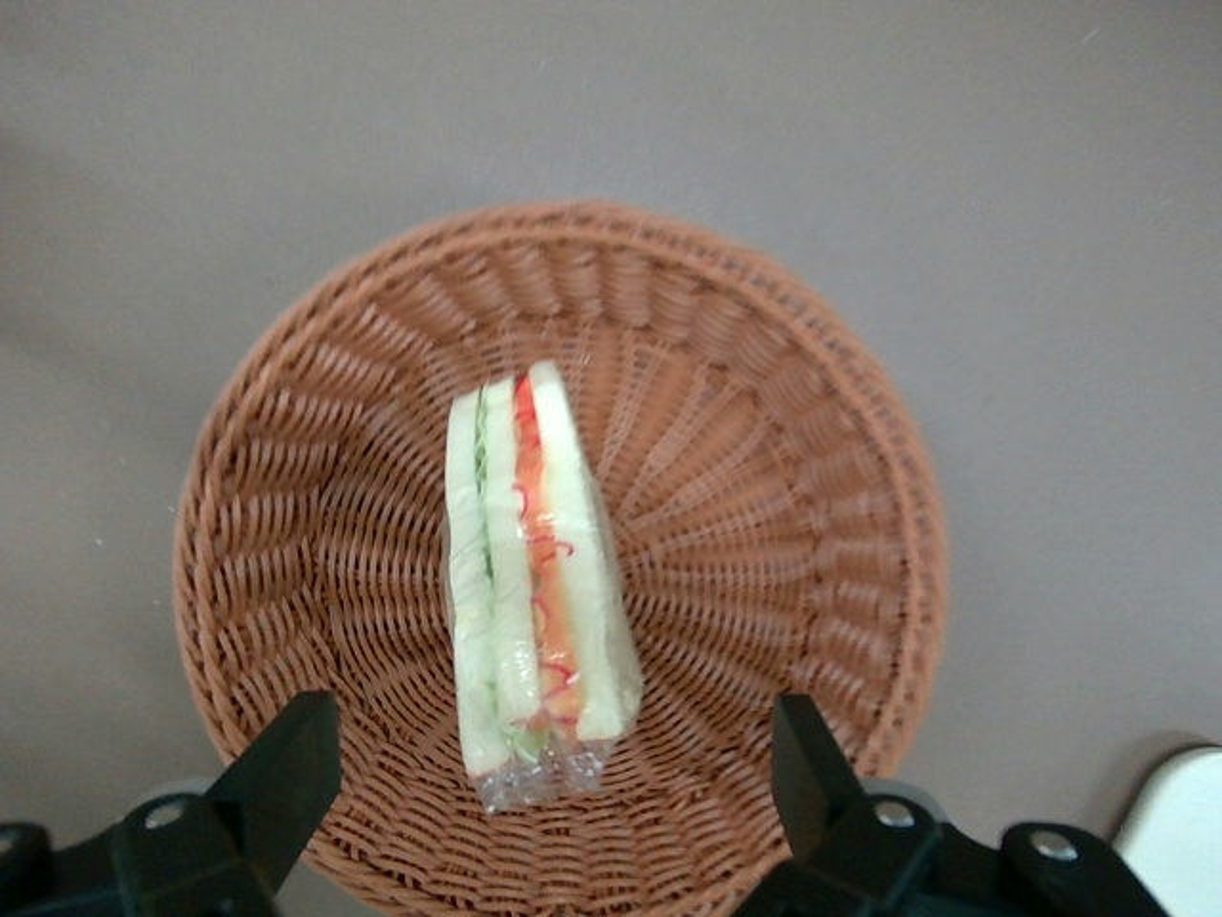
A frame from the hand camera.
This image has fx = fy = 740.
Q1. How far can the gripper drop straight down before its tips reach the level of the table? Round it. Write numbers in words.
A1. Seventeen centimetres

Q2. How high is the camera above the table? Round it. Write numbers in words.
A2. Thirty-three centimetres

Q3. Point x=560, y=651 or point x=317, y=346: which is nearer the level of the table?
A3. Point x=317, y=346

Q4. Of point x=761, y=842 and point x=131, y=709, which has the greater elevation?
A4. Point x=761, y=842

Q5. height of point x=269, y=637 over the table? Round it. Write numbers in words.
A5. Three centimetres

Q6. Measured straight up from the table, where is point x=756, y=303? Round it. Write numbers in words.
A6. Five centimetres

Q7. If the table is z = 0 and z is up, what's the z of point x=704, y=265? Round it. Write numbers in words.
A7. Five centimetres

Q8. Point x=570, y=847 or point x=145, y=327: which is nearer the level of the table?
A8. Point x=145, y=327

